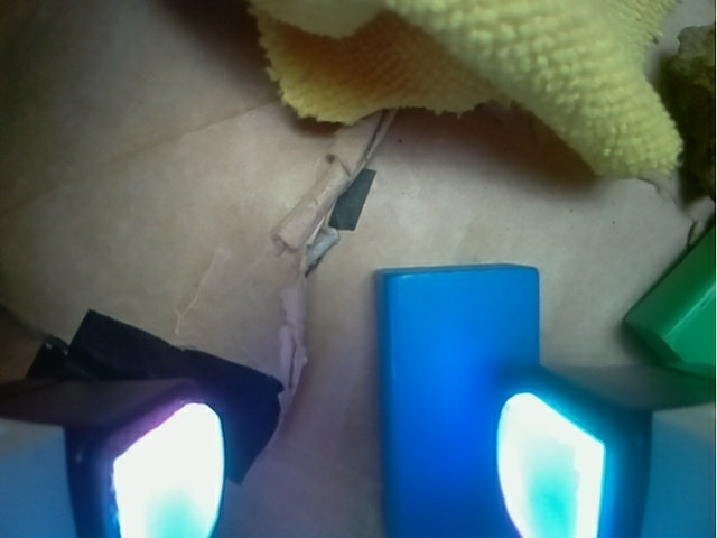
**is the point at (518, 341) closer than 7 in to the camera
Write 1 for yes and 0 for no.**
1

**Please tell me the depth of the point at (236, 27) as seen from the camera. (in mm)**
76 mm

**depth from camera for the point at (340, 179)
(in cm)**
7.1 cm

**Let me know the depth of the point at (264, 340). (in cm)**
7.8 cm

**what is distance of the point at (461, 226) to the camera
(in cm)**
8.0 cm

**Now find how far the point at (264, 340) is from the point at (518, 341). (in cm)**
5.0 cm

